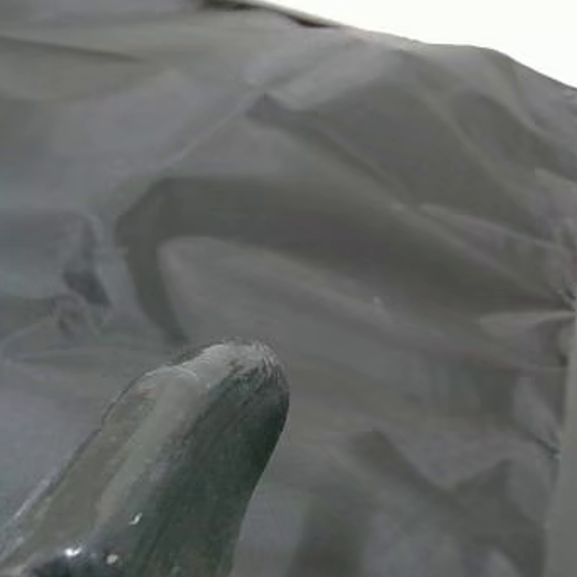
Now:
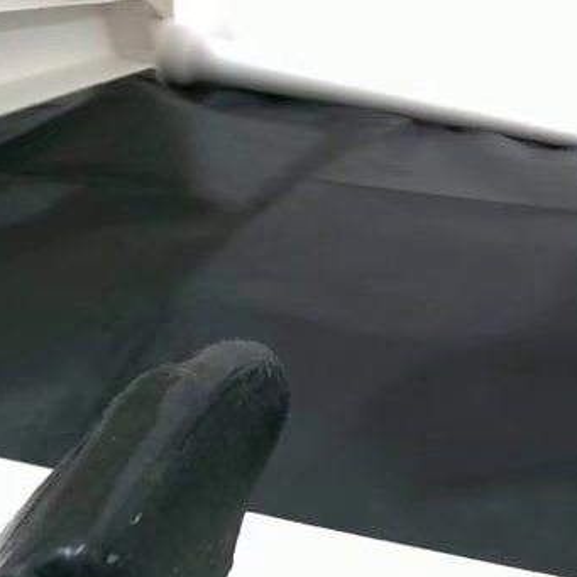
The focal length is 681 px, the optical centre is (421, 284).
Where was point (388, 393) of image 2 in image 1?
out of view
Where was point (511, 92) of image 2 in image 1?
out of view
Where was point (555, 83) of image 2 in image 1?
out of view
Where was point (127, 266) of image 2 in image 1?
out of view
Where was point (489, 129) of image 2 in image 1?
[281, 7]
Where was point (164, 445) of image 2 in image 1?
on the gripper
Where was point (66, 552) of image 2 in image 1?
on the gripper
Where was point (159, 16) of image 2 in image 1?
out of view
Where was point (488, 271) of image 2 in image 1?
out of view
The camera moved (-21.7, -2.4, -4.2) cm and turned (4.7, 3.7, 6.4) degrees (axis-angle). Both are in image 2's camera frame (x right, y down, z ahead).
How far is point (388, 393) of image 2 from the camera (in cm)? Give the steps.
Match in image 1: out of view, so can't triangulate
Depth ≈ 19.7 cm
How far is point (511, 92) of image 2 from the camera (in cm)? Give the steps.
Match in image 1: out of view, so can't triangulate
Depth ≈ 58.8 cm
